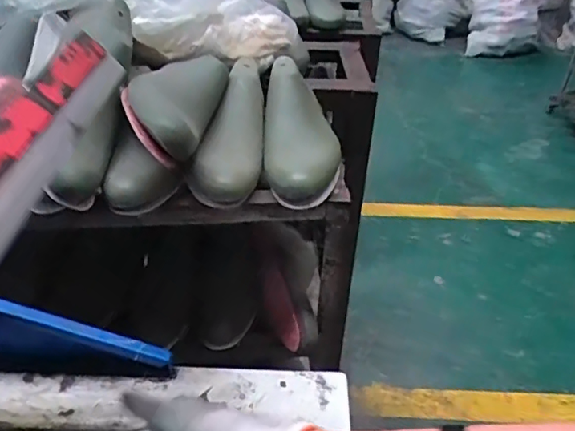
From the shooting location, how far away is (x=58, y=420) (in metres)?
0.600

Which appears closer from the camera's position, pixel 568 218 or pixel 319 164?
pixel 319 164

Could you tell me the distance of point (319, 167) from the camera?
596mm

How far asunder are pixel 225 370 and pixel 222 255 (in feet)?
0.509

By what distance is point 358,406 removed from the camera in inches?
64.96

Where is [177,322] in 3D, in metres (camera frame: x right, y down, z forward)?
(-0.159, 0.155, 0.778)

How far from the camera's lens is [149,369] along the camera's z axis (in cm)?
64.0

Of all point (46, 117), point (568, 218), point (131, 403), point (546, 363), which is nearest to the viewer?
point (46, 117)

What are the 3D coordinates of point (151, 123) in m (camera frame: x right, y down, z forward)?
(-0.131, -0.089, 0.521)

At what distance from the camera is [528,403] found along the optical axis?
163.8 cm

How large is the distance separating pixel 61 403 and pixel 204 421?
0.780ft

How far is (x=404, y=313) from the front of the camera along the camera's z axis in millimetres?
2003

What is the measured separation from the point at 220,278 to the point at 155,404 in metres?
0.275

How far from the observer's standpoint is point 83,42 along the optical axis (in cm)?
35.3

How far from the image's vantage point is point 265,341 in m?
0.784

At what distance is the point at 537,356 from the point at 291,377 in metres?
1.428

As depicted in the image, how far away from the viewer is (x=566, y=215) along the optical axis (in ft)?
8.589

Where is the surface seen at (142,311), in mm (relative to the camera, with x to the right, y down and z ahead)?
(-209, 138, 775)

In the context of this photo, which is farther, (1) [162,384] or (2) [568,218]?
(2) [568,218]

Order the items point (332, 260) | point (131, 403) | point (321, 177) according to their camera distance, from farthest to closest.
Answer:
point (332, 260), point (321, 177), point (131, 403)

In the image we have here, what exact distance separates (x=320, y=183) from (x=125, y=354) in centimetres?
30.3

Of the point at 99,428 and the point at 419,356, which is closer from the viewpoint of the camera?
the point at 99,428

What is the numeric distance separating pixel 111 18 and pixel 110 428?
472 millimetres
